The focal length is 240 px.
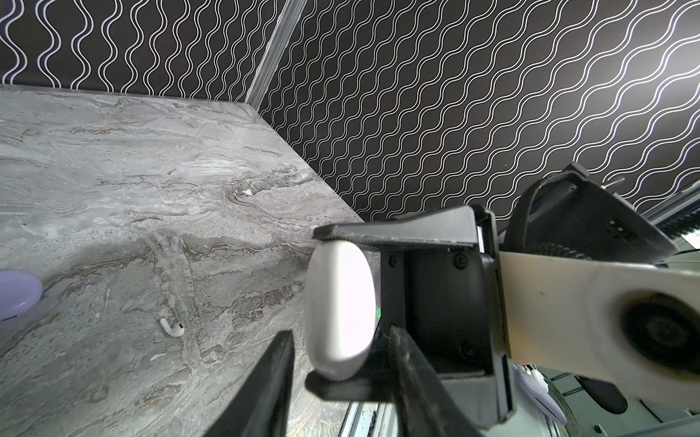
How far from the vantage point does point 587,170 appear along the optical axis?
0.57 meters

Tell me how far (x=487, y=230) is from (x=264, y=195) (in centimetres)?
52.3

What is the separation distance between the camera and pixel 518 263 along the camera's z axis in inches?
4.65

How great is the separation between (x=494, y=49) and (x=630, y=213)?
1.932ft

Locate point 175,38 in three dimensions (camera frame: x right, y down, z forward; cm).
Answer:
(-39.4, -36.1, 56.9)

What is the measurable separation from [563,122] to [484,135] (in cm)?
15.9

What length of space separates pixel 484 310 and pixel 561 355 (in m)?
0.03

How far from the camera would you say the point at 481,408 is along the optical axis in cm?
10.4

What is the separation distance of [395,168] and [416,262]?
2.039 feet

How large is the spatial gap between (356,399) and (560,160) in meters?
0.73

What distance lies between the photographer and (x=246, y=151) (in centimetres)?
65.6

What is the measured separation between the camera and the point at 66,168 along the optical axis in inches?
14.12

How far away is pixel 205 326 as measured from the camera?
33.5 cm

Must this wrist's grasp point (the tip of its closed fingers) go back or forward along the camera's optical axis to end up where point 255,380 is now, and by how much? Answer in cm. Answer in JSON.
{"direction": "back", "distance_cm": 2.4}

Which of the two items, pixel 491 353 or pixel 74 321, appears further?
pixel 74 321

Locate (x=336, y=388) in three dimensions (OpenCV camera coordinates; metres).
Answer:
(-0.003, 0.065, 0.092)

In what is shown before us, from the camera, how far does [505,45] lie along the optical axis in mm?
565

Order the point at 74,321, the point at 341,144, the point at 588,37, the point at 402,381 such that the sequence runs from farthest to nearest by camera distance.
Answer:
the point at 341,144 > the point at 588,37 > the point at 74,321 > the point at 402,381

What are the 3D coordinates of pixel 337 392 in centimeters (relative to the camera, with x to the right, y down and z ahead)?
(-0.3, 6.6, 9.2)

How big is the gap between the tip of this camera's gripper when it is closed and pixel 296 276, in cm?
40.8

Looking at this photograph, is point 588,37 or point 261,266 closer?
point 261,266

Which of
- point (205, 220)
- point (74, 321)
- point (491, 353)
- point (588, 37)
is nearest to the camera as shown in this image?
point (491, 353)

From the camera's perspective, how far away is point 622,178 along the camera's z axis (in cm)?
54.7

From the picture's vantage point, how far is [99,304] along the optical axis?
0.28 metres

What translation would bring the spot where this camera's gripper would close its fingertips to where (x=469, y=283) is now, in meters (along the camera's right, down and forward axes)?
(0.066, -0.013, 0.032)

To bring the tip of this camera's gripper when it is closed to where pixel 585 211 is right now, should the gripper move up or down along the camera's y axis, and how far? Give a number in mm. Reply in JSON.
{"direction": "up", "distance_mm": 47}
